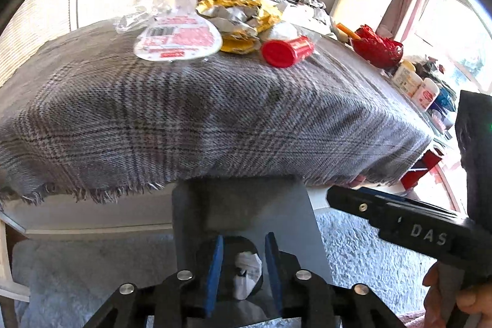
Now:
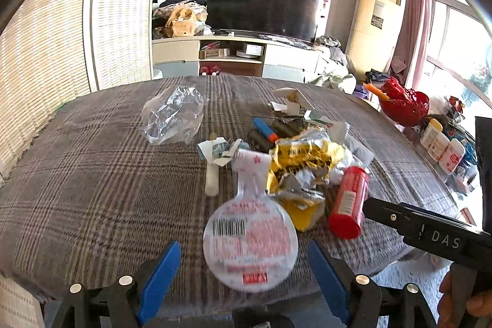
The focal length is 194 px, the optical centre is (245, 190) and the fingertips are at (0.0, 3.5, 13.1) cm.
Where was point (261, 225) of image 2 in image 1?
[189, 30]
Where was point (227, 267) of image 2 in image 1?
[149, 50]
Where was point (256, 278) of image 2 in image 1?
[173, 54]
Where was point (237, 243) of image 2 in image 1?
[164, 39]
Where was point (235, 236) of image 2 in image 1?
[163, 36]
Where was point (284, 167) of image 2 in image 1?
[217, 5]
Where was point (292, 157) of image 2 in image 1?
[225, 1]
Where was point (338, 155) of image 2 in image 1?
[273, 11]
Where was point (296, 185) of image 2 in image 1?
[227, 15]
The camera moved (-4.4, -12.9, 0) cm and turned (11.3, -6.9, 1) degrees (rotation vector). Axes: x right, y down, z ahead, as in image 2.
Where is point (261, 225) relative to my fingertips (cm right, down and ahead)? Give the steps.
In image 1: (189, 30)
Lens distortion: too large to triangulate
Depth by eye ≈ 13.8 cm
Right of the camera = (x - centre x) · depth / focal length = (261 - 245) · 13.8 / 194 = 1.1 cm
Down from the camera = (y - centre y) · depth / focal length = (225 - 190) · 13.8 / 194 = 2.5 cm
From the fingertips = (right, down, depth) - fingertips = (1.1, 2.5, 13.8) - (0.0, 3.5, 13.1) = (1.1, -1.0, 0.7) cm
If I closed now, would that point be between the fingertips? maybe
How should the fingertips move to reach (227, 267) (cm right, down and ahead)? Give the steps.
In image 1: (149, 50)
Lens distortion: too large to triangulate
Depth by eye ≈ 12.3 cm
Right of the camera ≈ -1.2 cm
Down from the camera ≈ 5.2 cm
From the fingertips = (right, down, depth) - fingertips = (-1.2, 5.2, 12.3) - (0.0, 3.5, 13.1) = (-1.2, 1.7, -0.8) cm
If I closed now, would that point be between the fingertips? maybe
